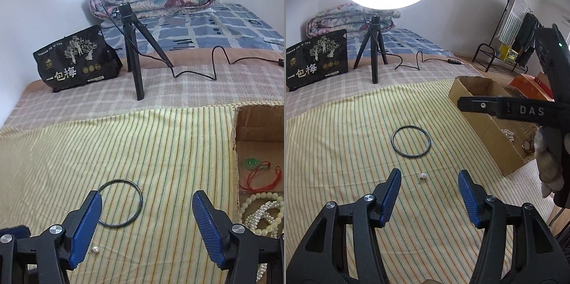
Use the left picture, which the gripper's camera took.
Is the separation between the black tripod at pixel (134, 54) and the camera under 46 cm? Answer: yes
